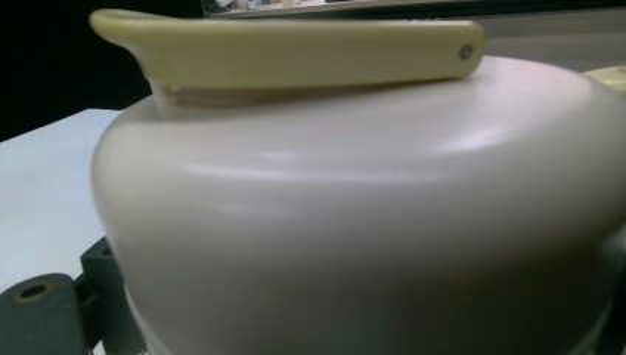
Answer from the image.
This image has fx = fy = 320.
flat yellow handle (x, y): (x=296, y=48)
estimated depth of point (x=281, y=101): 6.9 cm
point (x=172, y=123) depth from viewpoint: 6.7 cm
